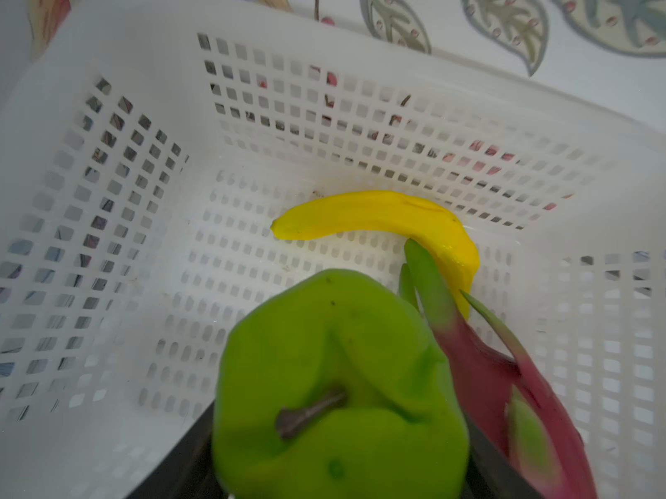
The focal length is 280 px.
<question>Where in the image do you see the green fruit, and how far from the camera (in millimetres)?</question>
<answer>x=341, y=389, 66 millimeters</answer>
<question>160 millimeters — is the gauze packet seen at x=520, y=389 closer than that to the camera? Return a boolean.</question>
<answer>I can't find the gauze packet in this picture.</answer>
